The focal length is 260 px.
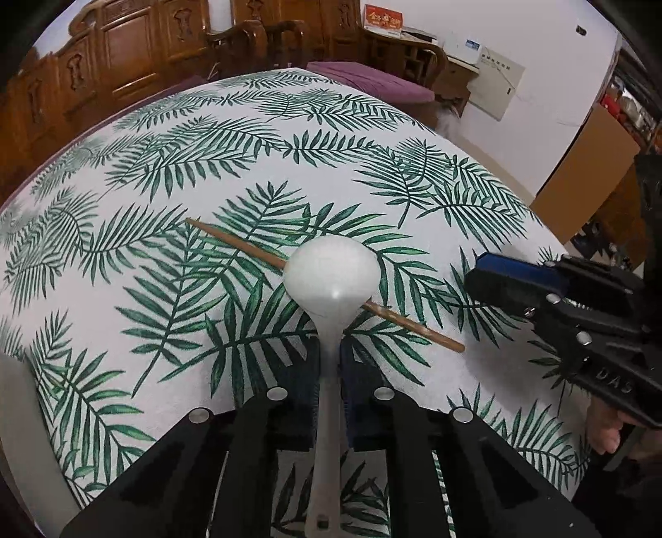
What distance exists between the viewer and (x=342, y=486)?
0.095 m

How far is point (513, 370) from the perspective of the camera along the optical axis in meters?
0.136

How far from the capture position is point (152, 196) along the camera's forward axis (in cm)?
17.5

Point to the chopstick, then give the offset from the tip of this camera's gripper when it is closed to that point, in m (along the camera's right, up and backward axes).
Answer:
[232, 242], offset (-0.064, 0.060, -0.026)

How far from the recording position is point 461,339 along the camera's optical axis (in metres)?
0.145

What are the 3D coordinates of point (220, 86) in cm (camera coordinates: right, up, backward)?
(-20.7, 36.4, -33.8)

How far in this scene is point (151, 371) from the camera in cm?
11.0

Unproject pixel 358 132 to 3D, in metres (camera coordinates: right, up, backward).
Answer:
(0.032, 0.176, -0.263)

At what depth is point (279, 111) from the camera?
0.279m

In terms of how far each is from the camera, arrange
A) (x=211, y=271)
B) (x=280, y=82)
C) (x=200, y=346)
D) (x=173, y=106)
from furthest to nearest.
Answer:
1. (x=280, y=82)
2. (x=173, y=106)
3. (x=211, y=271)
4. (x=200, y=346)

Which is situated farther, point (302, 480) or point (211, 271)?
point (211, 271)

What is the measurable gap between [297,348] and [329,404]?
0.035 m

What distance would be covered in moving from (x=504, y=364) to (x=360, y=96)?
1.391ft

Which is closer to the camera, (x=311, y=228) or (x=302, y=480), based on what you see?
(x=302, y=480)

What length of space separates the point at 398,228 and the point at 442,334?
8.5 cm

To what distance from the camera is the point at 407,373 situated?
13.0cm

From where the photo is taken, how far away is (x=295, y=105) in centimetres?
29.0

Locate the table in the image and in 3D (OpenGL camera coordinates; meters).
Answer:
(124, 331), at (-0.128, -0.031, -0.117)

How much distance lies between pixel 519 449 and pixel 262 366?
17.6 centimetres
